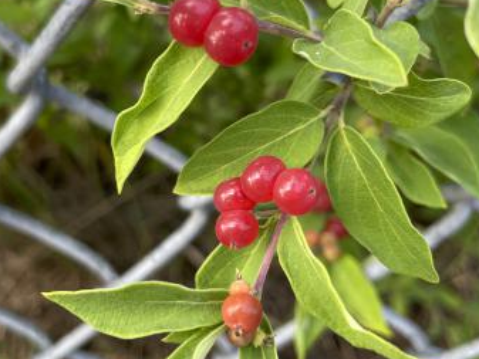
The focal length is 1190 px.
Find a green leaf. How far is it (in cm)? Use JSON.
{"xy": [142, 308], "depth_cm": 15.9}
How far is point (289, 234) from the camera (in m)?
0.168
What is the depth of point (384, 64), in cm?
14.7
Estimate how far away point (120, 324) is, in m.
0.158
